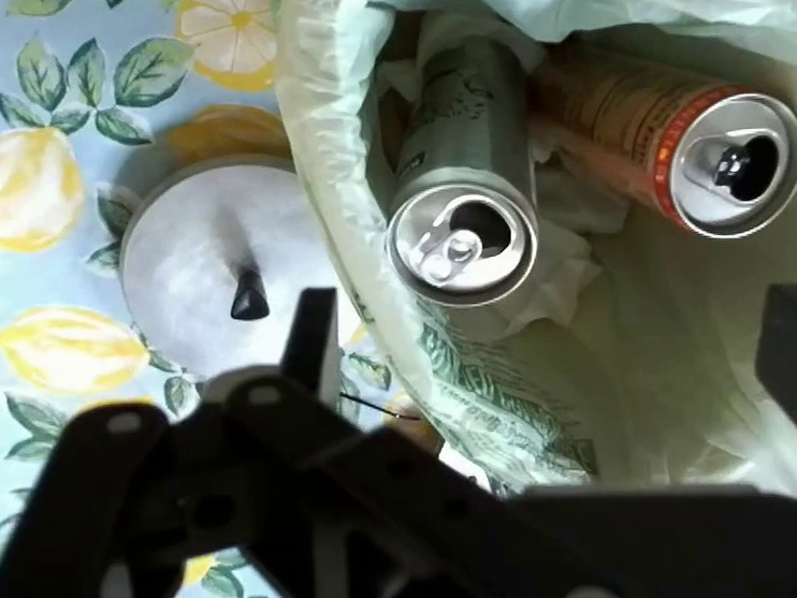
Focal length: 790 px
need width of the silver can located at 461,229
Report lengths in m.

0.050 m

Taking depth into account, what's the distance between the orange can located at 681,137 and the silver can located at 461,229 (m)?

0.083 m

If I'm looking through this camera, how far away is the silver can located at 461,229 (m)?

0.277 m

